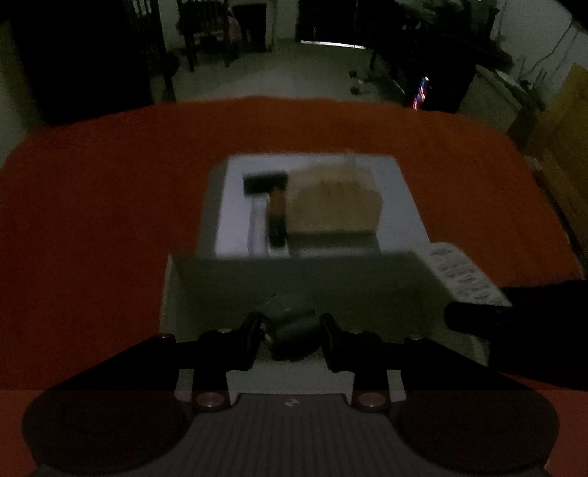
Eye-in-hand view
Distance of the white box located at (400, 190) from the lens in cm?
Approx. 47.1 cm

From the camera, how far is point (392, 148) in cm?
Approx. 57.7 cm

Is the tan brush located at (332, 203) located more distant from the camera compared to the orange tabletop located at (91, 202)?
No

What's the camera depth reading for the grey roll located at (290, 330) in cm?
Approx. 13.0 cm

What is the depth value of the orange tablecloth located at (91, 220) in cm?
Approx. 43.3 cm

